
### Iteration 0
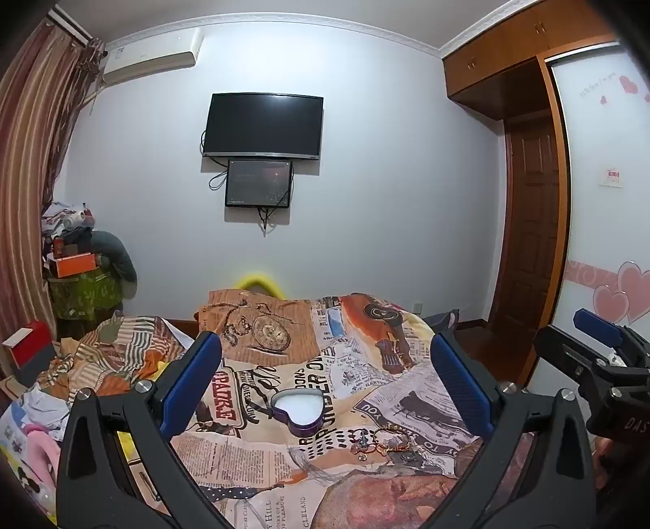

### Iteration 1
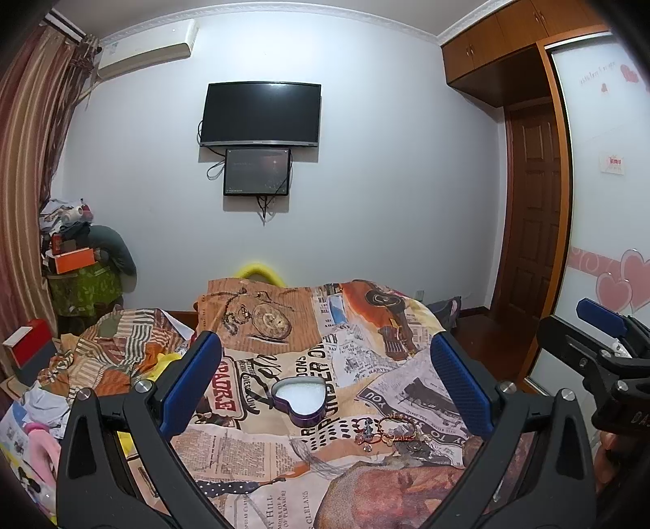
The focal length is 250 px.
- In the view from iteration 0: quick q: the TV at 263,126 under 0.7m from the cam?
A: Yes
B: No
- B: No
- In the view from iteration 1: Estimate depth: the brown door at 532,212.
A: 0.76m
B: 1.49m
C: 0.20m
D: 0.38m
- B: 1.49m

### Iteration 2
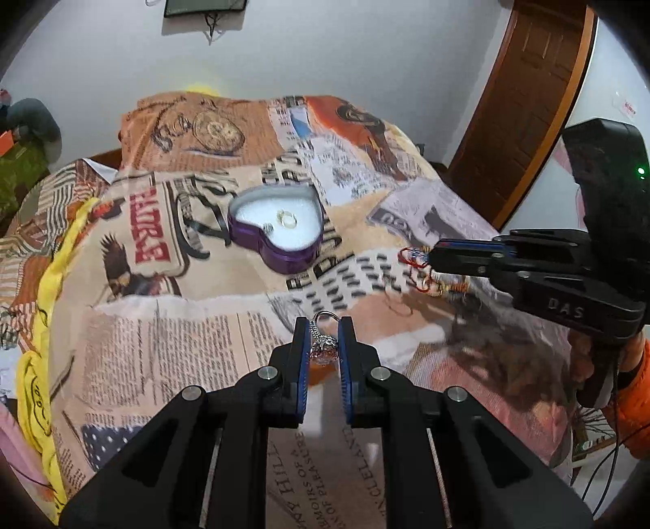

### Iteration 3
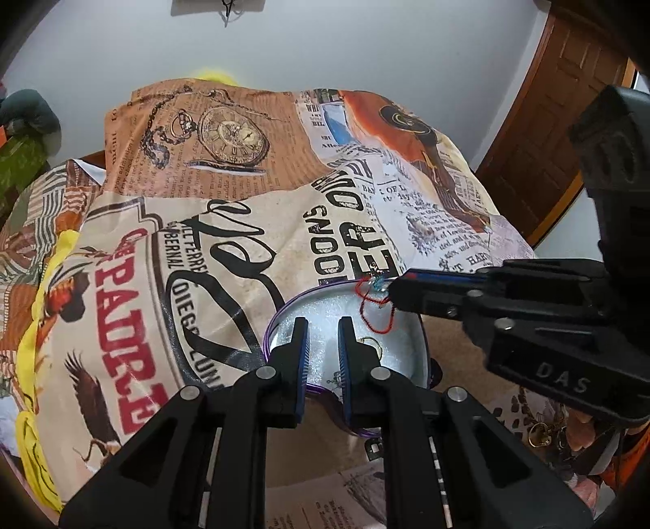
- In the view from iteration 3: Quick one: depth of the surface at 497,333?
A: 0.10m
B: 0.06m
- B: 0.06m
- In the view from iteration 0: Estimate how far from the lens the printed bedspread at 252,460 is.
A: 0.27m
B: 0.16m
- A: 0.27m
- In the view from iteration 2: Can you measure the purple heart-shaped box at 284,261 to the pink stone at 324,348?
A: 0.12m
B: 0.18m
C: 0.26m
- A: 0.12m
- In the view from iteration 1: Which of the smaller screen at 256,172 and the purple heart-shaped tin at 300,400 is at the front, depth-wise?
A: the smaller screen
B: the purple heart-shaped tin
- B: the purple heart-shaped tin
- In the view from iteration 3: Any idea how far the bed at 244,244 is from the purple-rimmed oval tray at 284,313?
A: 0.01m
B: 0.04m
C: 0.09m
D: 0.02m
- C: 0.09m
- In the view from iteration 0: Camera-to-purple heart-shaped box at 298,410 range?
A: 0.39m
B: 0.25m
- A: 0.39m
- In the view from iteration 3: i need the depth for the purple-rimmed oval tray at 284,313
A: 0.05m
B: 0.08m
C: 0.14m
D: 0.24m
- C: 0.14m
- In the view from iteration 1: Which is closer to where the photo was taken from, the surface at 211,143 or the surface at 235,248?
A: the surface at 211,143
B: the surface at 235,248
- A: the surface at 211,143
